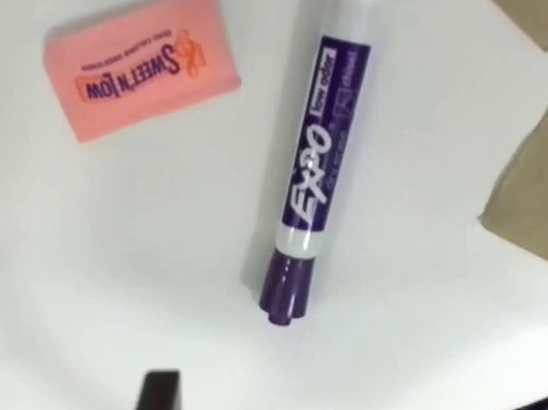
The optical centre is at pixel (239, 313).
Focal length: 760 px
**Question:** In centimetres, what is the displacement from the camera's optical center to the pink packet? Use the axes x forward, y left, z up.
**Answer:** (25.9, 3.3, 8.5)

